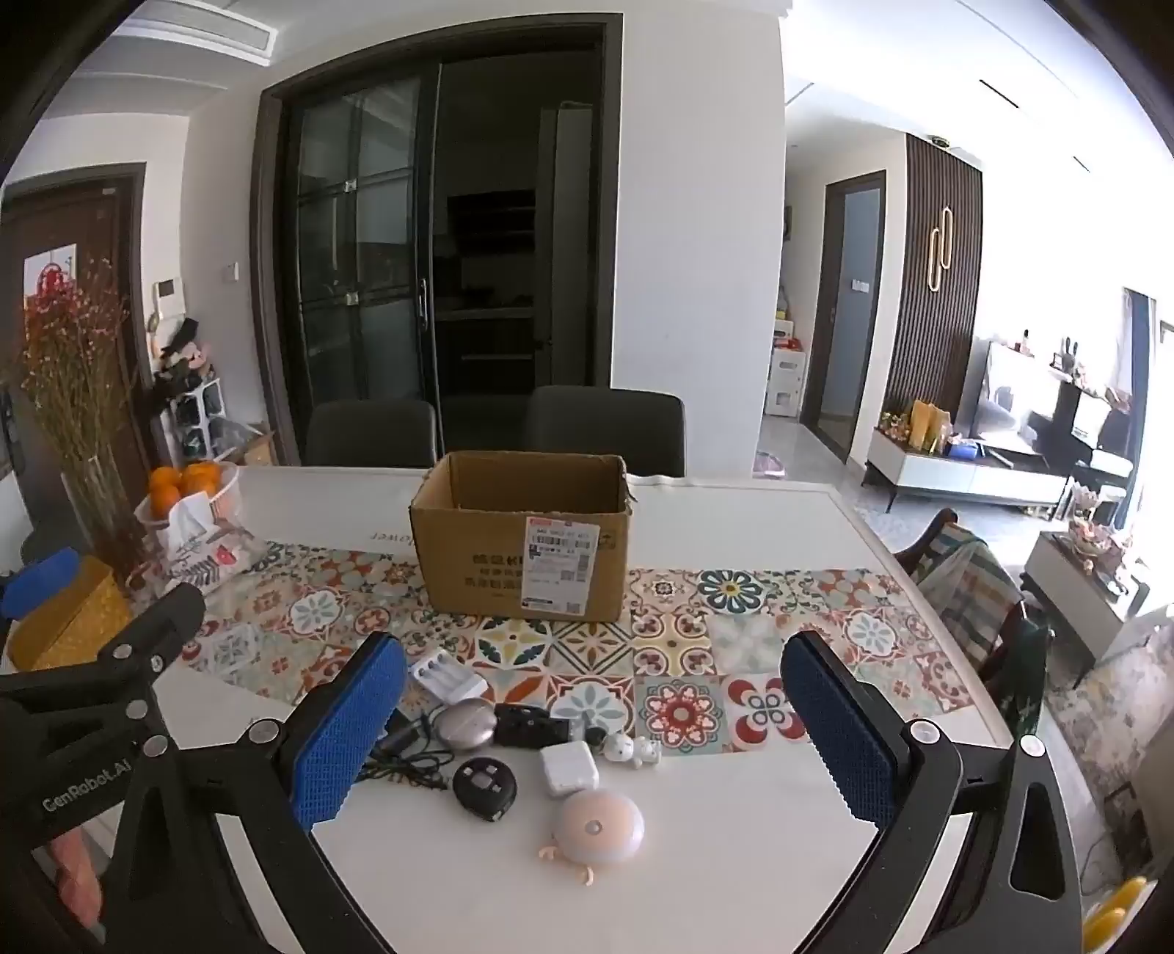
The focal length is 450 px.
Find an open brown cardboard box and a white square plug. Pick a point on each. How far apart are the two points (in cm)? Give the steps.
Open brown cardboard box: pixel (522, 544), depth ≈ 47.3 cm
White square plug: pixel (569, 767), depth ≈ 33.7 cm
Gap across the image ≈ 18.9 cm
Depth gap = 47.3 − 33.7 = 13.6 cm
Total distance = √(gap across the image² + depth gap²) = √(18.9² + 13.6²) = 23.3 cm
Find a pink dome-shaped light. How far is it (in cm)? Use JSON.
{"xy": [599, 826], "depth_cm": 28.4}
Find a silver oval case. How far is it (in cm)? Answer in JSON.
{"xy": [464, 725], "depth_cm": 36.8}
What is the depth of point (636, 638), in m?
0.514
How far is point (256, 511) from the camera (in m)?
0.725
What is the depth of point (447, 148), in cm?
206.1
